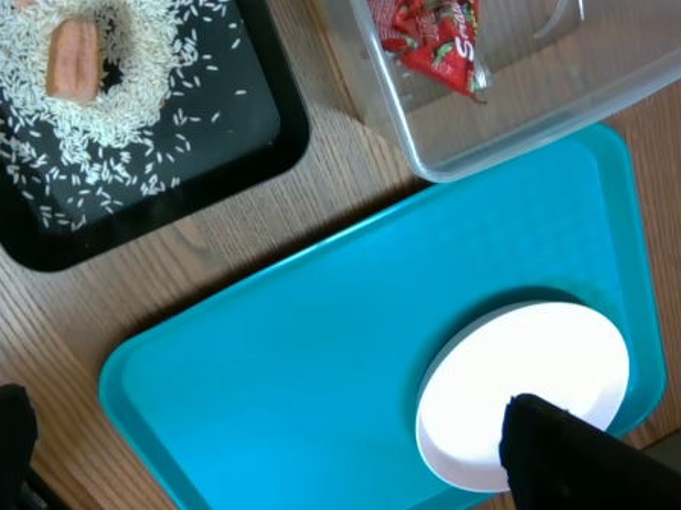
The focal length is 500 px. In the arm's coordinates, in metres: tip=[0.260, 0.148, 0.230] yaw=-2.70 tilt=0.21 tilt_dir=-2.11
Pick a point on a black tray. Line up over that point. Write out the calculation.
Black tray: at (226, 166)
Where the gripper would land: (205, 167)
Gap right in the image ≈ 0.013 m
Gap up in the image ≈ 0.001 m
Image right, in the arm's axes = (cos(yaw), sin(yaw)) = (cos(-2.70), sin(-2.70)) = (-0.904, -0.427)
Image up, in the arm's axes = (-sin(yaw), cos(yaw)) = (0.427, -0.904)
Move = gap right · image right + gap up · image up = 0.013 · (-0.904, -0.427) + 0.001 · (0.427, -0.904) = (-0.011, -0.006) m
Goal = tip + move = (0.260, 0.148) + (-0.011, -0.006) = (0.249, 0.142) m
Length of the move = √((-0.011)² + (-0.006)²) = 0.013 m
Lined up before the move (within 0.02 m)? 0.013 < 0.02, so yes
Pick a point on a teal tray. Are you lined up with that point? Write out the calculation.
Teal tray: at (259, 393)
Where the gripper would land: (205, 167)
Gap right in the image ≈ 0.036 m
Gap up in the image ≈ -0.177 m
Image right, in the arm's axes = (cos(yaw), sin(yaw)) = (cos(-2.70), sin(-2.70)) = (-0.904, -0.427)
Image up, in the arm's axes = (-sin(yaw), cos(yaw)) = (0.427, -0.904)
Move = gap right · image right + gap up · image up = 0.036 · (-0.904, -0.427) + (-0.177) · (0.427, -0.904) = (-0.108, 0.145) m
Goal = tip + move = (0.260, 0.148) + (-0.108, 0.145) = (0.152, 0.293) m
Length of the move = √((-0.108)² + 0.145²) = 0.181 m
Lined up (within 0.02 m)? 0.181 ≥ 0.02, so no
